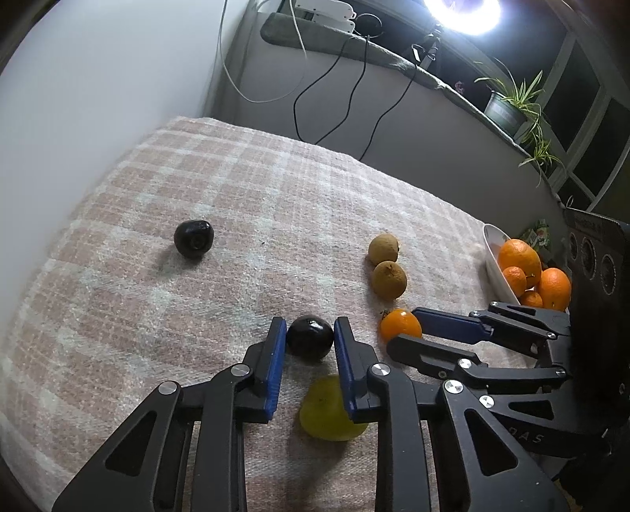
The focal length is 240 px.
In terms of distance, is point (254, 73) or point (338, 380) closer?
point (338, 380)

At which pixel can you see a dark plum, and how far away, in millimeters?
[309, 342], 116 millimeters

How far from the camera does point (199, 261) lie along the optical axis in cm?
13.6

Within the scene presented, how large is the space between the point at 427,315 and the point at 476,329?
0.121 ft

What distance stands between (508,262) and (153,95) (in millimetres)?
488

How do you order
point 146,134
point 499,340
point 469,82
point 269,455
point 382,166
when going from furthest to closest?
point 469,82, point 382,166, point 146,134, point 499,340, point 269,455

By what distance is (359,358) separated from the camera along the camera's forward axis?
8.7cm

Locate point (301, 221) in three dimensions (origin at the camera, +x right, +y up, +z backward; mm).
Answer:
(-7, 32, -191)

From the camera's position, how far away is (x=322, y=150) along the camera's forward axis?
286 millimetres

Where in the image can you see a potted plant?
(508, 110)

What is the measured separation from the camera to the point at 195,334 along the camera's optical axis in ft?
0.36

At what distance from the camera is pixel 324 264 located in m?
0.17

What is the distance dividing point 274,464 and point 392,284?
0.435 ft

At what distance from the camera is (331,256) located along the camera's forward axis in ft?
0.58

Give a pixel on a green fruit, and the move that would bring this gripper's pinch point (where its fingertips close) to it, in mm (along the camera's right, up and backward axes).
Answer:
(327, 409), offset (7, -27, 42)

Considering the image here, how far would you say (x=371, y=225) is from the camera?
0.22 metres

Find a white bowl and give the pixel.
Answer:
(494,259)

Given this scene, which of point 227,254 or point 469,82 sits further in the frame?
point 469,82

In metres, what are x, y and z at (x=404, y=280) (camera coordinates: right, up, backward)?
(0.067, -0.013, -0.163)

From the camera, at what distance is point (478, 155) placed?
0.53 metres

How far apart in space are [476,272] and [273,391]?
0.28m
